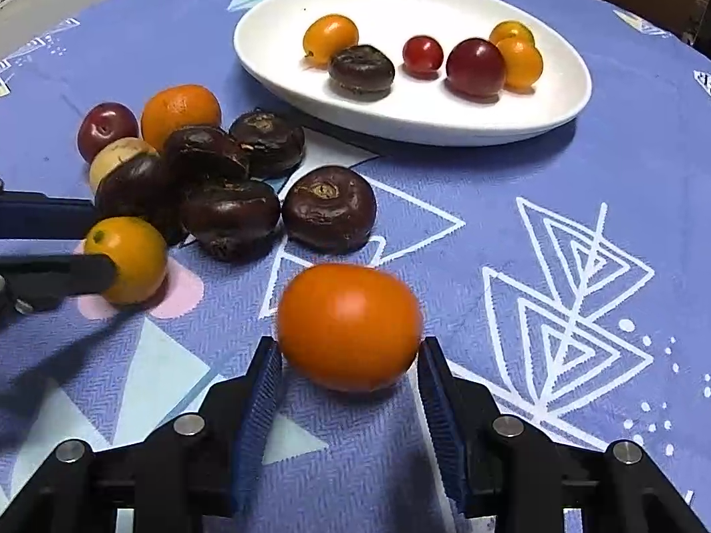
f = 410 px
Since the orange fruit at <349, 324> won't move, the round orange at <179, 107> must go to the right in the image to meet it.
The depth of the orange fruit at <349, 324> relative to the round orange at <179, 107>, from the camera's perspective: closer.
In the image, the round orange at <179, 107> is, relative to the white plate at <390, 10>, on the left.
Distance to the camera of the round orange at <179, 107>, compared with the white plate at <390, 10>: closer.
